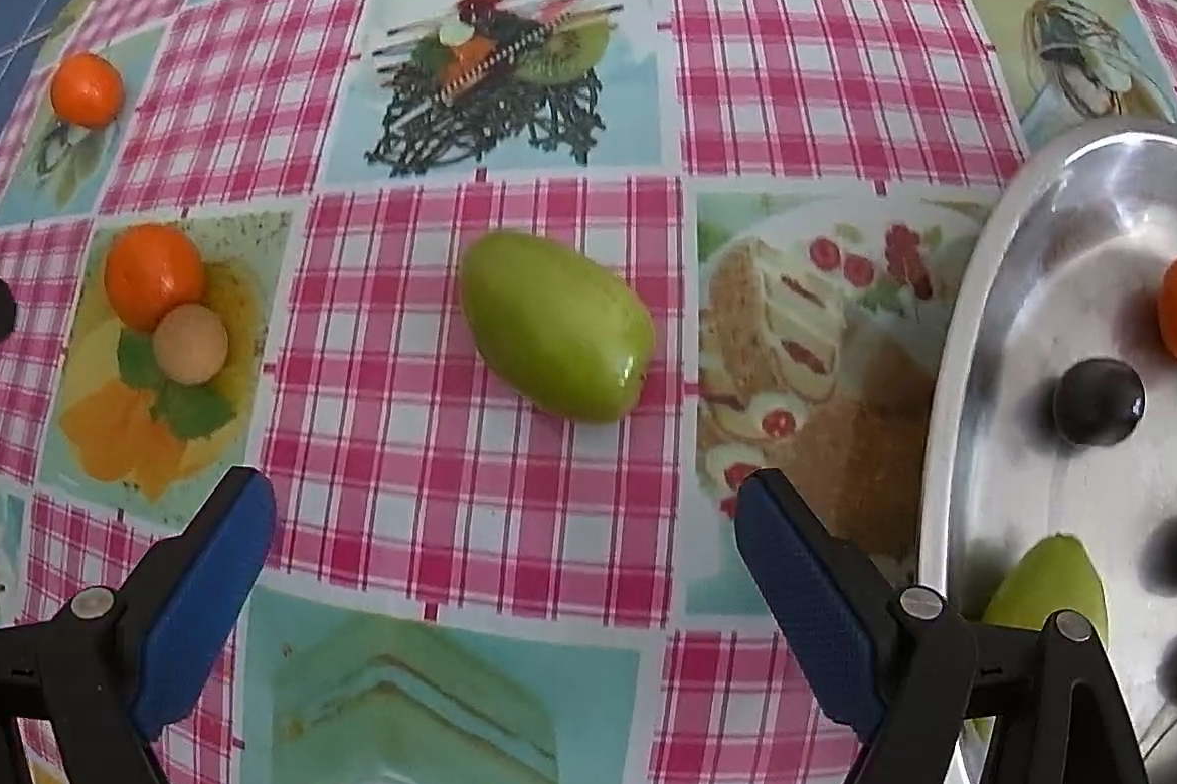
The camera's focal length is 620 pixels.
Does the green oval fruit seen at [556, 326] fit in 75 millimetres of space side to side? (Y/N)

Y

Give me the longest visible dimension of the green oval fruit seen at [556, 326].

52 millimetres

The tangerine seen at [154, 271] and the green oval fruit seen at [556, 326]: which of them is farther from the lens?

the tangerine

